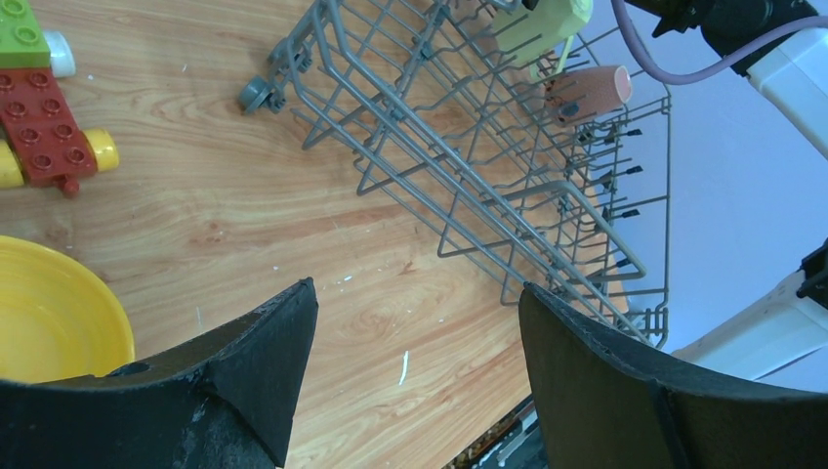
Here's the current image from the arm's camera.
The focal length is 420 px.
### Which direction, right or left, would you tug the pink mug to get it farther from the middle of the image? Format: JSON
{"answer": "right"}

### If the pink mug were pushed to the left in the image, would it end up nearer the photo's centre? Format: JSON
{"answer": "yes"}

